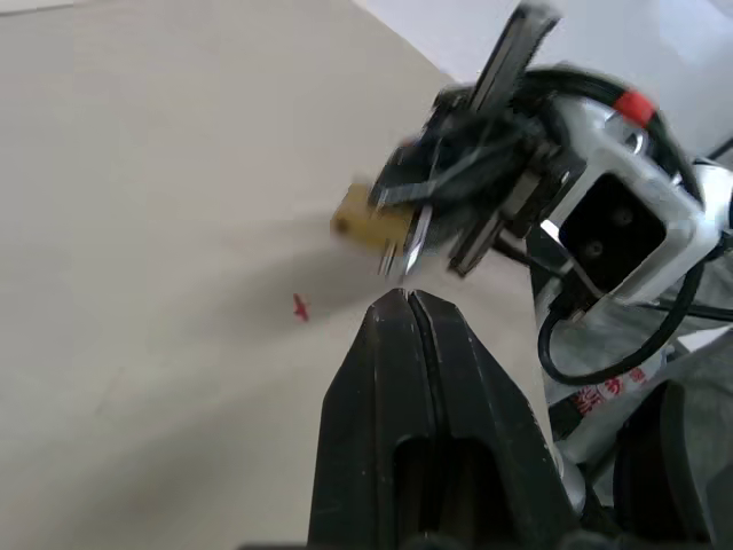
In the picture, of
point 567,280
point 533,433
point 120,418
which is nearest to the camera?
point 533,433

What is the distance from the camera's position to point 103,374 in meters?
0.15

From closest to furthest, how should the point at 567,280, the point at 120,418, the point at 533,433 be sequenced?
the point at 533,433 < the point at 120,418 < the point at 567,280

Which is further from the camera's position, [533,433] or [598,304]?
[598,304]

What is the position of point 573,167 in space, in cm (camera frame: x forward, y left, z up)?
(17.1, -7.9, 4.2)

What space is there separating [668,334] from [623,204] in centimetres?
7.1

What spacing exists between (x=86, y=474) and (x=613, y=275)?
0.20 m

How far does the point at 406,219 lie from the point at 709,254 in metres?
0.13

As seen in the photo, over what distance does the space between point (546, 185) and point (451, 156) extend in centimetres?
5.2

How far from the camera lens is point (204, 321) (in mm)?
188

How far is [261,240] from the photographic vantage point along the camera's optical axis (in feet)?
0.78

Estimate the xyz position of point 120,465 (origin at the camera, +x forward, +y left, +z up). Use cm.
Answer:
(13.8, 7.6, -5.8)

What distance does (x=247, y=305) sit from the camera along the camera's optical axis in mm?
207

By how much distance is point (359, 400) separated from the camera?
65 millimetres

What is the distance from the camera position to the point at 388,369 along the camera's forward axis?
68mm

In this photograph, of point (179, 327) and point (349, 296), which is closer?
point (179, 327)

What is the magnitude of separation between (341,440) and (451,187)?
9.8 centimetres

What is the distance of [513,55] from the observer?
0.15m

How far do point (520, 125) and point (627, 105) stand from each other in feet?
0.15

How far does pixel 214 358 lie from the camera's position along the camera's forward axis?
0.18 m

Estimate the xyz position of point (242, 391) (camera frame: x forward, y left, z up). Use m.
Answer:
(0.178, 0.049, -0.045)

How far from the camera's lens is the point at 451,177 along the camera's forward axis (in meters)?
0.14

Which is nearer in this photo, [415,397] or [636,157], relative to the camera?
[415,397]
